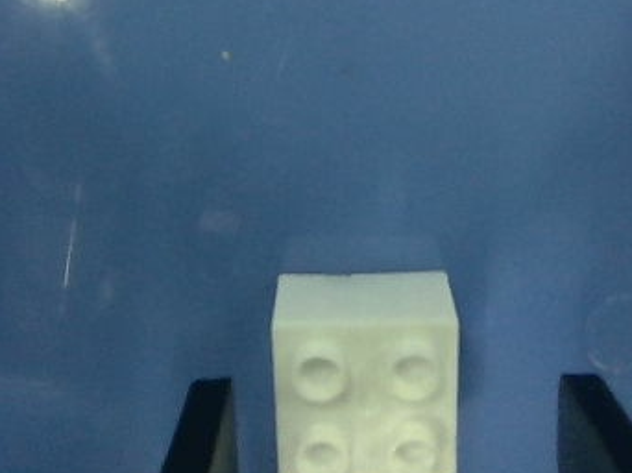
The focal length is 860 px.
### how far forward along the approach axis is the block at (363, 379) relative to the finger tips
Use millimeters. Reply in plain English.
In the gripper's forward direction, the gap from the tips to the block at (363, 379) measures 7 millimeters.

